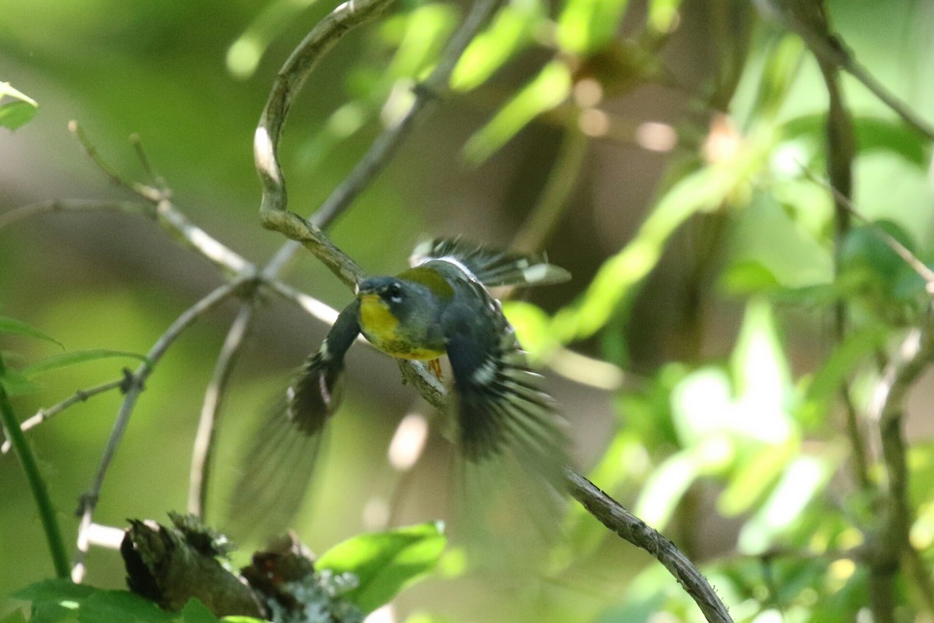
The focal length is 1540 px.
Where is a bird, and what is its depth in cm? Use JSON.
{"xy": [428, 336], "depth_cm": 34.8}
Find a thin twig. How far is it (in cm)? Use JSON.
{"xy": [130, 402], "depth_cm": 36.2}
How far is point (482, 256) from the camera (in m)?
0.414
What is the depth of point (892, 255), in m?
0.411
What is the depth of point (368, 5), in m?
0.315
